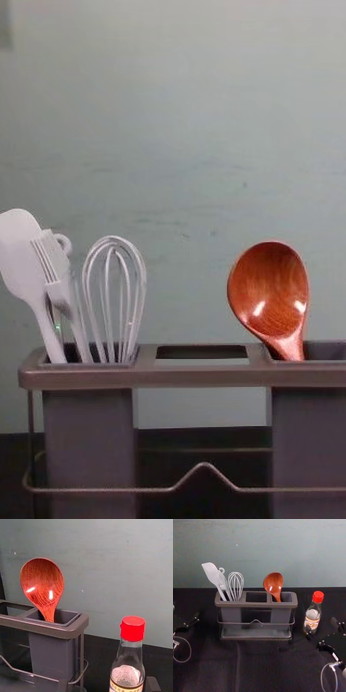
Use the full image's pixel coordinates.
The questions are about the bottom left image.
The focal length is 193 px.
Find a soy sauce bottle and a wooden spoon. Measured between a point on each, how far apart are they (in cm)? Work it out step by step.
Soy sauce bottle: pixel (126, 683), depth ≈ 24.4 cm
Wooden spoon: pixel (41, 585), depth ≈ 27.9 cm
Offset across the image ≈ 17.4 cm
Depth offset = 27.9 - 24.4 = 3.5 cm
Total distance = √(offset across the image² + depth offset²) = √(17.4² + 3.5²) = 17.7 cm
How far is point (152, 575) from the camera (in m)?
0.73
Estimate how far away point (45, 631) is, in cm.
23.6
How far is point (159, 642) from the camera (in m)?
0.82
